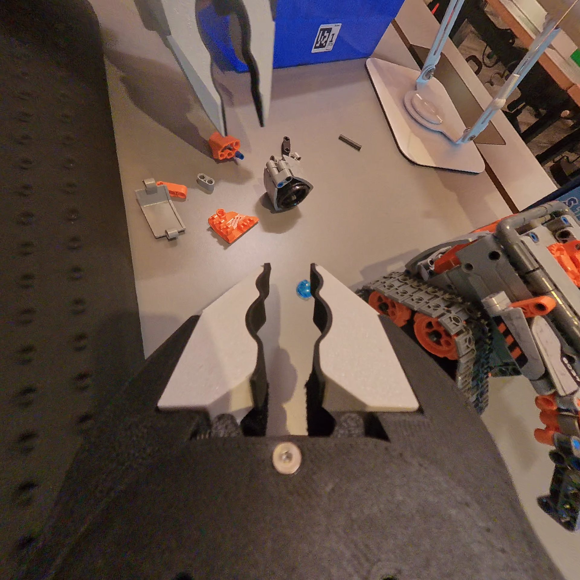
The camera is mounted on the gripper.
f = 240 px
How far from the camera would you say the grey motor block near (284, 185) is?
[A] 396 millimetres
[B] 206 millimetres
B
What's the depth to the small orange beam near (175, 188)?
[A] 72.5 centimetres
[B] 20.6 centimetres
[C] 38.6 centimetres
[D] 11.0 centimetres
B
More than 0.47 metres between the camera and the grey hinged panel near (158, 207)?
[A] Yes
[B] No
B
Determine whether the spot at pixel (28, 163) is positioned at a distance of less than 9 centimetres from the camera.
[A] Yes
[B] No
B
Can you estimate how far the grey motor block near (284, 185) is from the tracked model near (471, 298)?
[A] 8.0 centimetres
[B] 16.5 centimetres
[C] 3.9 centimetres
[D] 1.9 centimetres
B
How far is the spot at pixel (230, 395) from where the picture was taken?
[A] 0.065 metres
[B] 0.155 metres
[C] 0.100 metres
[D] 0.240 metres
A
